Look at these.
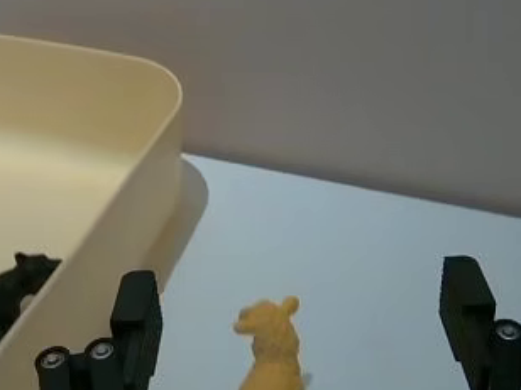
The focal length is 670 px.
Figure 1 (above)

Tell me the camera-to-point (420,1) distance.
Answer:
36.9 centimetres
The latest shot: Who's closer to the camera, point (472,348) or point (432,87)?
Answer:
point (472,348)
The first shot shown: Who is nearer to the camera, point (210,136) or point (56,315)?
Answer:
point (56,315)
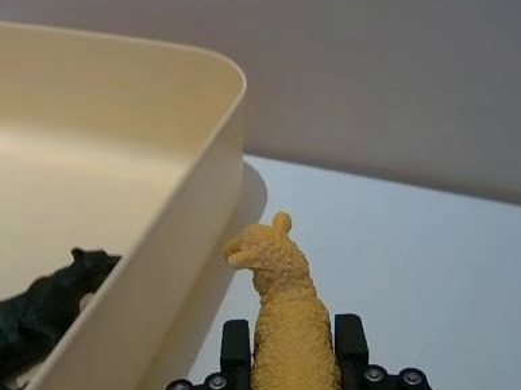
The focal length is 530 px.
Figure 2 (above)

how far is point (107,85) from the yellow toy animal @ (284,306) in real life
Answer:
23.5 centimetres
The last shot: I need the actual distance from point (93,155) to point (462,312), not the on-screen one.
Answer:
25.5 centimetres
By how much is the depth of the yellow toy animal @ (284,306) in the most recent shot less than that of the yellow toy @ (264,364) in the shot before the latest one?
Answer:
10.3 centimetres
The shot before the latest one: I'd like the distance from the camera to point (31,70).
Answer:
42.9 centimetres
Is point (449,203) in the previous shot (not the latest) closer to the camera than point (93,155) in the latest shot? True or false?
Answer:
false
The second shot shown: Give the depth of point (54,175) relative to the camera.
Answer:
35.6 centimetres
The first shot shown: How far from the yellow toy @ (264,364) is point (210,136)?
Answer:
23.0 centimetres
